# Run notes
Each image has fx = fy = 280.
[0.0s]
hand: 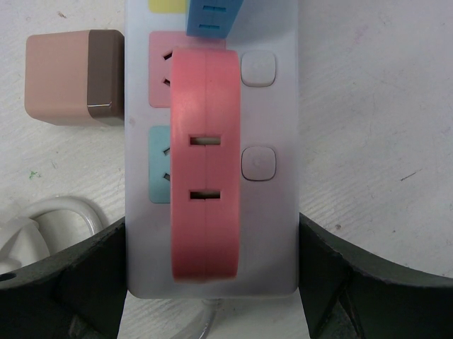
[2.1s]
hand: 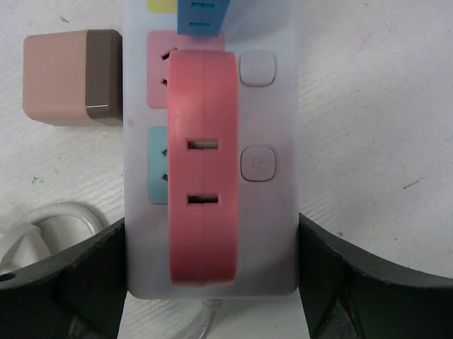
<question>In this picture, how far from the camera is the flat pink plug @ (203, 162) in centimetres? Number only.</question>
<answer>8.6</answer>
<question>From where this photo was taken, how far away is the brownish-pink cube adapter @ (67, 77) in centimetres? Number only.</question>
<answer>11.9</answer>
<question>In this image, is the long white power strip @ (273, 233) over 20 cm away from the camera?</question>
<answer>No</answer>
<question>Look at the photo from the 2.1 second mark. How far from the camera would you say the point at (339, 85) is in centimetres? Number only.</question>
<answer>14.2</answer>
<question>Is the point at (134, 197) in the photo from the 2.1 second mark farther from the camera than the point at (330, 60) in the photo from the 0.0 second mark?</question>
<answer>No</answer>
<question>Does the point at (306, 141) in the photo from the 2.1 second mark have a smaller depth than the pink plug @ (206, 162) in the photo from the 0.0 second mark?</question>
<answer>No</answer>
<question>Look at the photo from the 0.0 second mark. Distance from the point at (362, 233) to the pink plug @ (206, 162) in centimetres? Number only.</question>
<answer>10.2</answer>
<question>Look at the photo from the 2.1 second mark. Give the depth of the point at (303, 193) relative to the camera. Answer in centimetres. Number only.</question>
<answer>14.4</answer>
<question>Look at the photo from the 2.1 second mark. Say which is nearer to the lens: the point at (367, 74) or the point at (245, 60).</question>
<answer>point at (245, 60)</answer>
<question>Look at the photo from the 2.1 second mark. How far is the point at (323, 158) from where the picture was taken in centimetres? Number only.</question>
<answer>14.3</answer>
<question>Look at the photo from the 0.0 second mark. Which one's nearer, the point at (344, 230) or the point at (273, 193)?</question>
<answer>point at (273, 193)</answer>
